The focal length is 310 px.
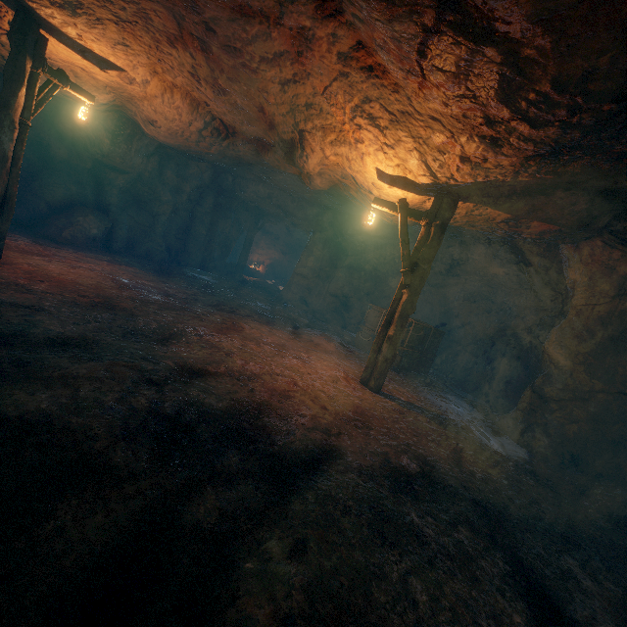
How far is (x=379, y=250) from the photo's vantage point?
14.9 metres

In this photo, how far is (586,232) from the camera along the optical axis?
6512 mm

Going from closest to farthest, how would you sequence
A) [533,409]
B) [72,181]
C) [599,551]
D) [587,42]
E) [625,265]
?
[587,42], [599,551], [625,265], [533,409], [72,181]

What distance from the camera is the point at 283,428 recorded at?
14.3 feet

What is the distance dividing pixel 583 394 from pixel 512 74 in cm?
694

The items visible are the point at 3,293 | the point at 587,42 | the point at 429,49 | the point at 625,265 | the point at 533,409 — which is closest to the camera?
the point at 587,42

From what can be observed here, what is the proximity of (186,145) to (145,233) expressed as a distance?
558cm

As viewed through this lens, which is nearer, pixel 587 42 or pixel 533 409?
pixel 587 42

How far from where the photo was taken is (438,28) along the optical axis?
2.84m

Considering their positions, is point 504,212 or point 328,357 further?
point 328,357

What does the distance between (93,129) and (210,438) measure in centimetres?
1287

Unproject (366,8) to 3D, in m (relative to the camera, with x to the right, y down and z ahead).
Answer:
(0.52, -2.98, 3.06)

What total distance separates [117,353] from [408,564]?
448 cm

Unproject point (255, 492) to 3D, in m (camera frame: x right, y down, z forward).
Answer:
(-0.56, 1.73, 3.03)

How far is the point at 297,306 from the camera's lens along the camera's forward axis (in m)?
15.6

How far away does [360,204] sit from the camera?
1076 centimetres

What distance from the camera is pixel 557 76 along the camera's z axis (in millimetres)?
2912

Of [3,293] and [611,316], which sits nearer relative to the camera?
[3,293]

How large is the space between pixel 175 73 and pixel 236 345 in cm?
653

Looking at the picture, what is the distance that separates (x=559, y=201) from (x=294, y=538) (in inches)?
278

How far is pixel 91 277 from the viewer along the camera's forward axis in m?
7.63

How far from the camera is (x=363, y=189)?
29.0 ft

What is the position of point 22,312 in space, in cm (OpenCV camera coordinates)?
(-438, -2, 471)
